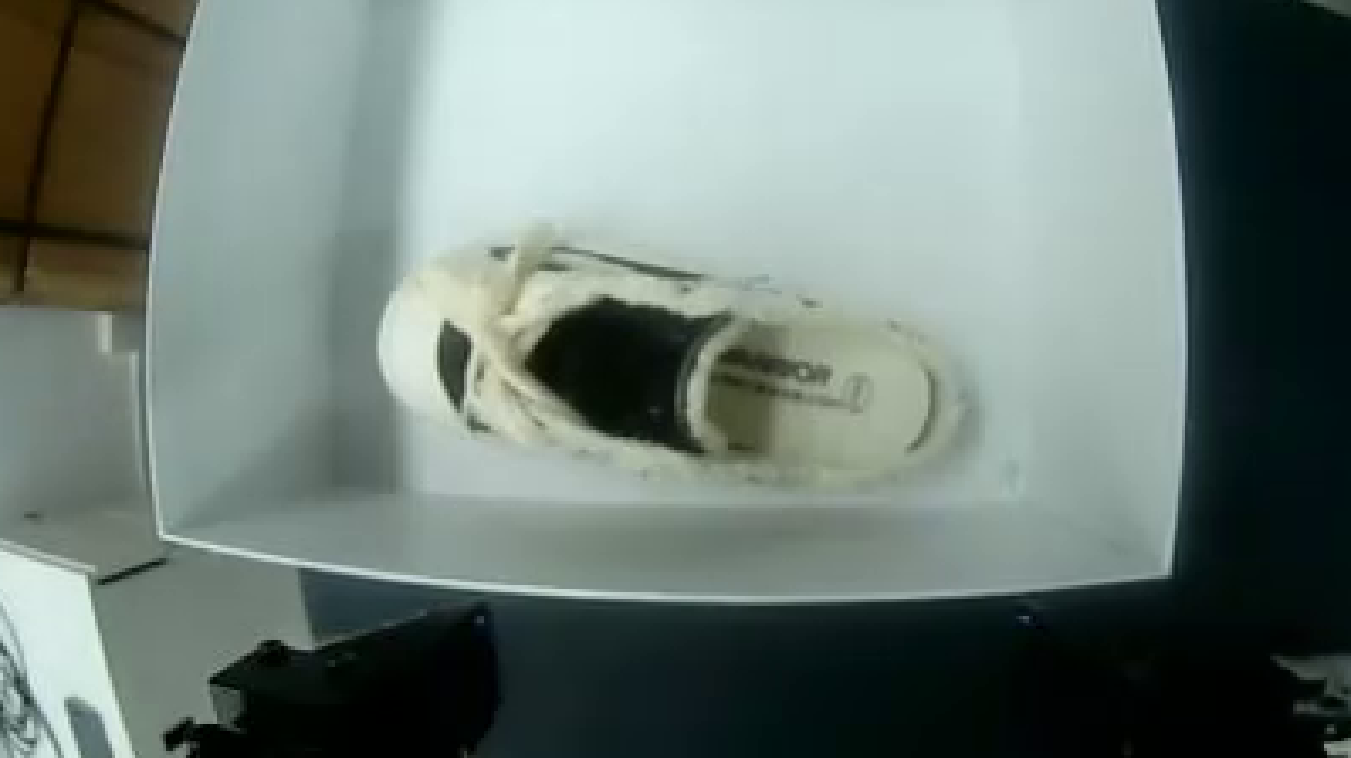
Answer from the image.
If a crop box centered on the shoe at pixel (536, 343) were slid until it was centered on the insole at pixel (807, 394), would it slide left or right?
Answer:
Right.
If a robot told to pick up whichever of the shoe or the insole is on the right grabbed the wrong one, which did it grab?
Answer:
The shoe.
